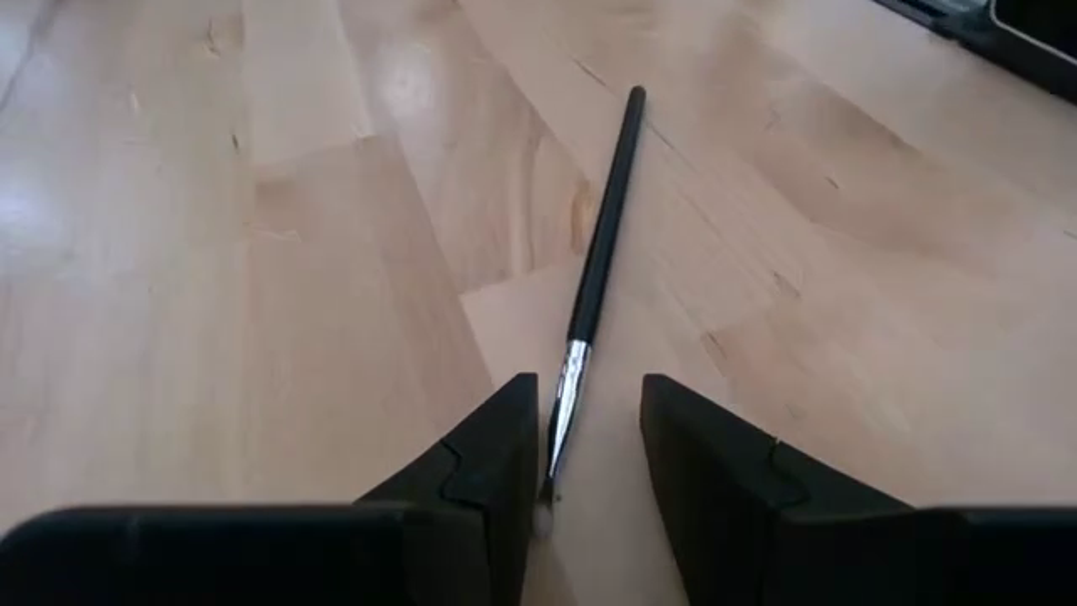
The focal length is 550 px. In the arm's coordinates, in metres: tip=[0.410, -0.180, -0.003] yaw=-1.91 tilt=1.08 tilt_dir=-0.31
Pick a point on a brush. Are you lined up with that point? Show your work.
Brush: at (603, 238)
Where the gripper would land if lowered straight down: (593, 409)
Error right in the picture ~ 0.005 m
Error up in the picture ~ 0.046 m
Picture right, in the arm's axes = (cos(yaw), sin(yaw)) = (cos(-1.91), sin(-1.91)) = (-0.333, -0.943)
Picture up, in the arm's axes = (-sin(yaw), cos(yaw)) = (0.943, -0.333)
Move = error right * picture right + error up * picture up = 0.005 * (-0.333, -0.943) + 0.046 * (0.943, -0.333) = (0.042, -0.020) m
Goal = tip + move = (0.410, -0.180) + (0.042, -0.020) = (0.452, -0.200) m
Distance to move = sqrt(0.042**2 + (-0.020)**2) = 0.047 m
Lined up (within 0.02 m)? 0.047 >= 0.02, so no
